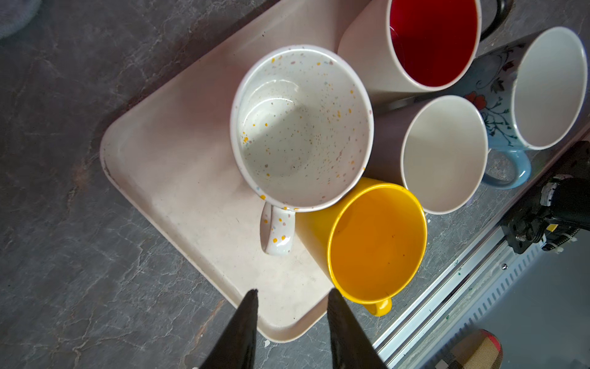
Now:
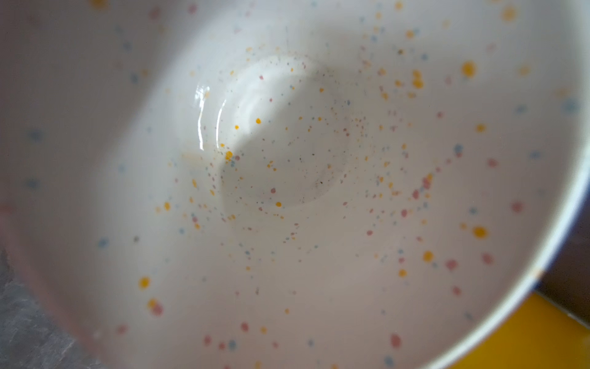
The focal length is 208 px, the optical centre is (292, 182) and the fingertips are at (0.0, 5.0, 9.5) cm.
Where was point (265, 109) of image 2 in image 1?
[271, 119]
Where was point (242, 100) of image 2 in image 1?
[259, 111]
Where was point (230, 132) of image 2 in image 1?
[249, 127]
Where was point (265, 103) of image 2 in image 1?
[271, 116]
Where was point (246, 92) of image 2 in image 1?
[262, 108]
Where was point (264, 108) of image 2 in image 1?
[270, 119]
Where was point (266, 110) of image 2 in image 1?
[271, 120]
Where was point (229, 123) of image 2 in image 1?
[250, 121]
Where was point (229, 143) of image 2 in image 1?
[247, 132]
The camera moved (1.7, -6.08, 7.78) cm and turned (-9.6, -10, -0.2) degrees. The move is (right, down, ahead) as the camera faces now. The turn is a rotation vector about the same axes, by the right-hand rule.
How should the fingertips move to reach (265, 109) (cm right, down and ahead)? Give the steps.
In image 1: (271, 119)
Lens distortion: small, but non-square pixels can throw off triangulation
Depth by eye ≈ 10.0 cm
Right of the camera ≈ -1.3 cm
Down from the camera ≈ -3.3 cm
Offset = (right, down, depth) - fingertips = (-1.3, -3.3, 10.0) - (0.0, 5.0, 9.5) = (-1.3, -8.3, 0.5) cm
Between the fingers? no
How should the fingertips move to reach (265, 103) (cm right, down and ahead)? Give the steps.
In image 1: (271, 116)
Lens distortion: small, but non-square pixels can throw off triangulation
Depth by eye ≈ 9.9 cm
Right of the camera ≈ -1.3 cm
Down from the camera ≈ -3.5 cm
Offset = (right, down, depth) - fingertips = (-1.3, -3.5, 9.9) - (0.0, 5.0, 9.5) = (-1.3, -8.5, 0.4) cm
Between the fingers? no
